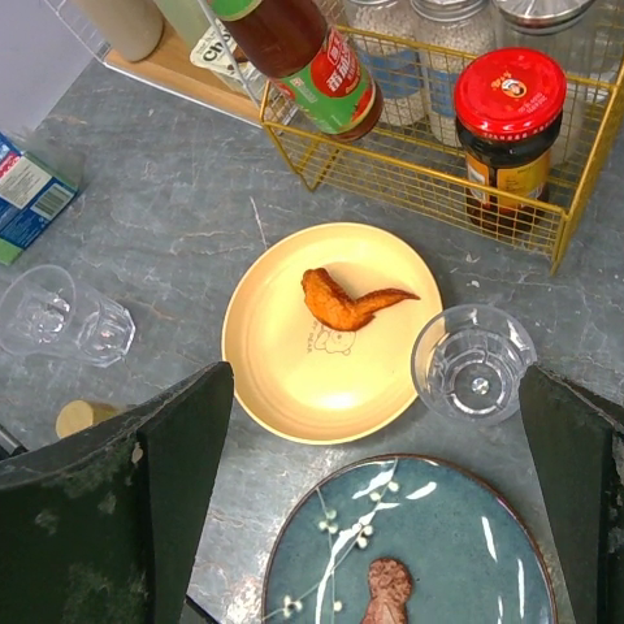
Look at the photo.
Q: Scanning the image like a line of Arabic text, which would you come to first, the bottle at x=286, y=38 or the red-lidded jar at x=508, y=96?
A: The red-lidded jar
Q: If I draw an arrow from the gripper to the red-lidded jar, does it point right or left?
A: Right
